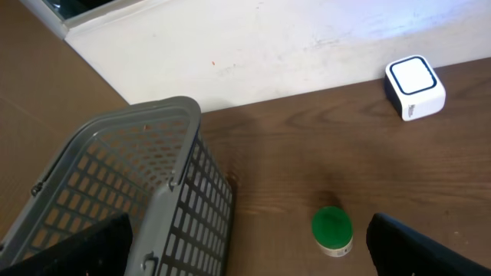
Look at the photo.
### Side of the ribbed green cap with respect to the end effector: left or right?
Right

### Given the gripper's current pointing direction, how far ahead of the fingertips is the ribbed green cap? Give it in centimeters.
24.0 centimetres

